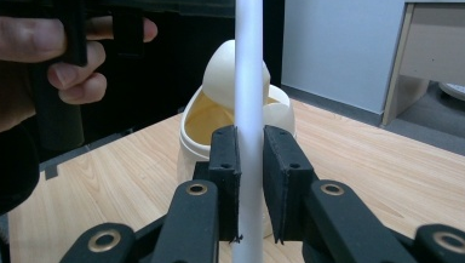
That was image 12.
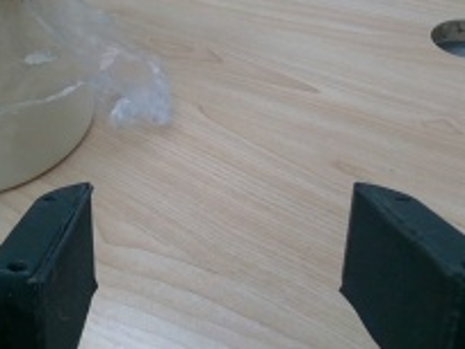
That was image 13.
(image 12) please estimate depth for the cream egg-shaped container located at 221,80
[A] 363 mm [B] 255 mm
[B]
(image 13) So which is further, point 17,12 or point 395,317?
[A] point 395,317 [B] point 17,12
[B]
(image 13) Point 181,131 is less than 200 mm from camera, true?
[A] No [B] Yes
[A]
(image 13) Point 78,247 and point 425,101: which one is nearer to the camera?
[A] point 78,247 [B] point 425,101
[A]
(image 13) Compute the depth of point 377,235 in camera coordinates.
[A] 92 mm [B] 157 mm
[A]
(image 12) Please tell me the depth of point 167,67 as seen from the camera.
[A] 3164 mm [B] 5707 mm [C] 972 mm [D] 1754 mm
[C]
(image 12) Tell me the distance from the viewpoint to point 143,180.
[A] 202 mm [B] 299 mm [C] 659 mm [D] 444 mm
[D]
